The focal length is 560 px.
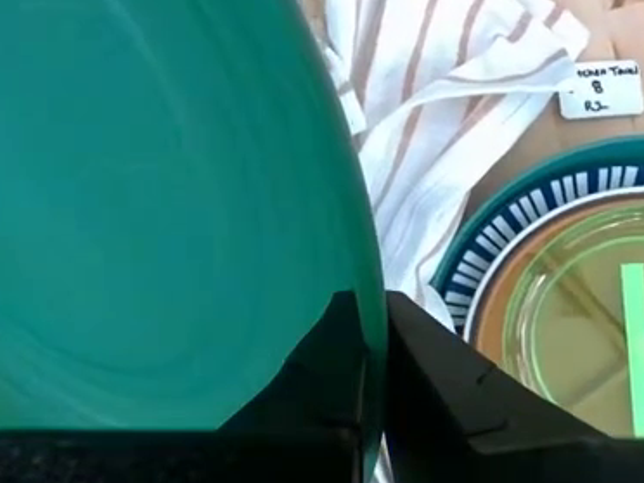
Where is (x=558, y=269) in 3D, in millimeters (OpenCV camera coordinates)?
(135, 16, 327)

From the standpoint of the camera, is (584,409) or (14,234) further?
(584,409)

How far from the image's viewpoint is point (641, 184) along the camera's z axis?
32.0cm

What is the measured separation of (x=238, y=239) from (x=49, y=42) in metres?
0.064

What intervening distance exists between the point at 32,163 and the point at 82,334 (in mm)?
54

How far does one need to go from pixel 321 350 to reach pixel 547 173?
28.7 cm

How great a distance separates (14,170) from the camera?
149 mm

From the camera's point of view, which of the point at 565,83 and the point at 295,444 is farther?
the point at 565,83

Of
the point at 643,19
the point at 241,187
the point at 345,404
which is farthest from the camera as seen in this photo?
the point at 643,19

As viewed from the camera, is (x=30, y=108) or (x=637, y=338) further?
(x=637, y=338)

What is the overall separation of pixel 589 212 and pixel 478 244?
6.3 centimetres

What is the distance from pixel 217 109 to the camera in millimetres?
116

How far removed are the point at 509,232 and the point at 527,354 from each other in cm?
7.1

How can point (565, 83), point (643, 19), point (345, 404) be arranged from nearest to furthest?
1. point (345, 404)
2. point (565, 83)
3. point (643, 19)

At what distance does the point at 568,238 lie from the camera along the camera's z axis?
0.322 meters

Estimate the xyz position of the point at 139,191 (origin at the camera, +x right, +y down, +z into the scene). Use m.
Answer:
(-0.046, -0.013, 0.138)

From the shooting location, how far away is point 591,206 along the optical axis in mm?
316

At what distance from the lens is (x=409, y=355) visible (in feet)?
0.256

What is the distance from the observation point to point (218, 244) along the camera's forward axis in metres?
0.135

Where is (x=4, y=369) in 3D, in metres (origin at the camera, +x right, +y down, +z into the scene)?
(-0.104, 0.042, 0.180)

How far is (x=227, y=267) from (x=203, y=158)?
0.028 meters

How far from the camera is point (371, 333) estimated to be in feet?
0.282

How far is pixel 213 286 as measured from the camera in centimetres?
14.2
